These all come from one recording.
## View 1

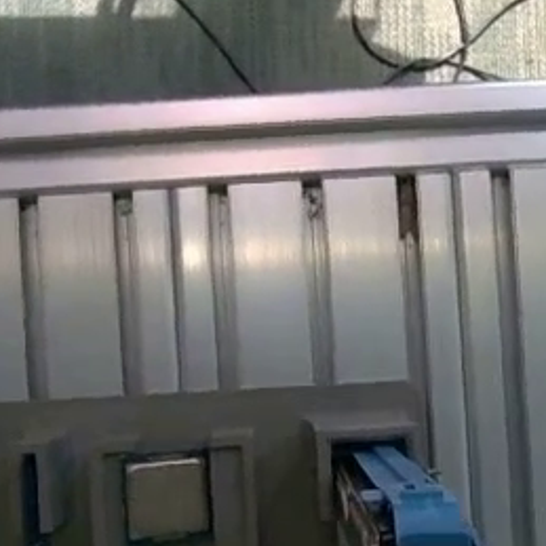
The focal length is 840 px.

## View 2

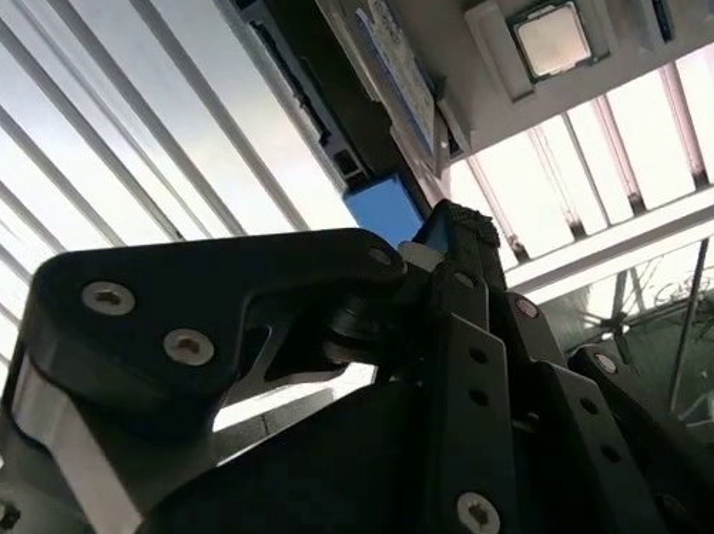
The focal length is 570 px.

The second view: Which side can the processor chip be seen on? right
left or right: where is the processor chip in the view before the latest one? left
